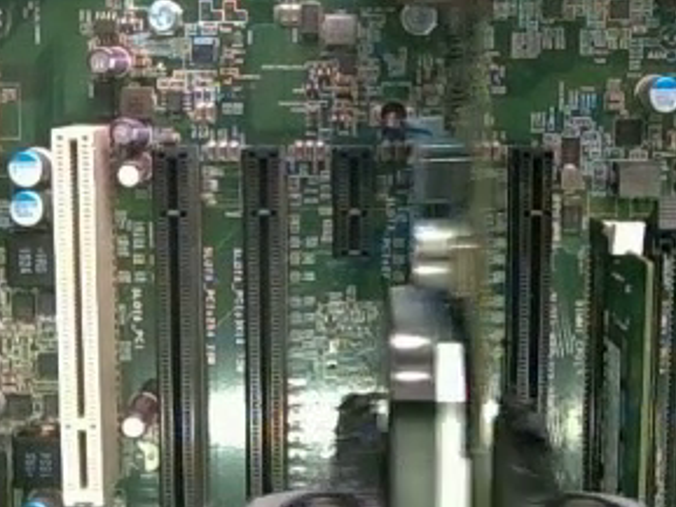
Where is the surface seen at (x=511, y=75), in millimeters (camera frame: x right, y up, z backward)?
(40, 41, -209)

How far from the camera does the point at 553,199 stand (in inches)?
8.31

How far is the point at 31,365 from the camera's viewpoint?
0.226 m

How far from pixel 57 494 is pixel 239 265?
70 mm

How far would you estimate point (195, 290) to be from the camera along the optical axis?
0.726ft

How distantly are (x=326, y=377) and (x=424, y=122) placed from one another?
0.213 ft

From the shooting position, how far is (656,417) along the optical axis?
0.727 feet

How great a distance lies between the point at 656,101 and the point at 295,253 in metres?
0.090

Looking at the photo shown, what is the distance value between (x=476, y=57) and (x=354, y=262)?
56mm

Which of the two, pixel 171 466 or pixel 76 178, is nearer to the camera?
pixel 76 178

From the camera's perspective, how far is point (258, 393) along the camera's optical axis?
22.6 centimetres

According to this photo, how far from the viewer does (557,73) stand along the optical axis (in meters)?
0.209

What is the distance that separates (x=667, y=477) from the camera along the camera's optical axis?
22.5 centimetres

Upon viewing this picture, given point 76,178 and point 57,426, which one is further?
point 57,426

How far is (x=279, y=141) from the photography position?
0.704ft

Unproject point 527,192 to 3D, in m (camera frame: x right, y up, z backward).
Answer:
(0.044, 0.014, -0.211)

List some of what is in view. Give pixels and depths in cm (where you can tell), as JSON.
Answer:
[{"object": "motherboard", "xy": [300, 190], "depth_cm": 21.6}, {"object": "gpu", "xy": [429, 403]}]
